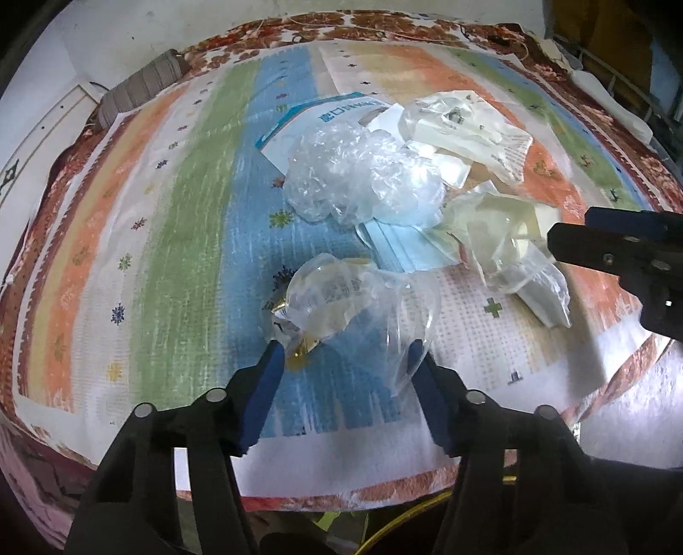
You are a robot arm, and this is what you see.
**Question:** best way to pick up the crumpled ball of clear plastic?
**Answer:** Close the jaws well around its middle and keep a firm hold, since it's light and will squash down.

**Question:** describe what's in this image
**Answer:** Crumpled plastic, used wrappers and a blue-and-white packet lie on a striped cloth, with dark gripper jaws reaching in from the bottom and right.

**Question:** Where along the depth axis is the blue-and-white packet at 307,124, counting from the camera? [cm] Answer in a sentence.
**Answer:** The camera is 25 cm from the blue-and-white packet at 307,124.

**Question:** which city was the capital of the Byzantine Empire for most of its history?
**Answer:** Constantinople

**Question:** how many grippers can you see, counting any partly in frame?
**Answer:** Two

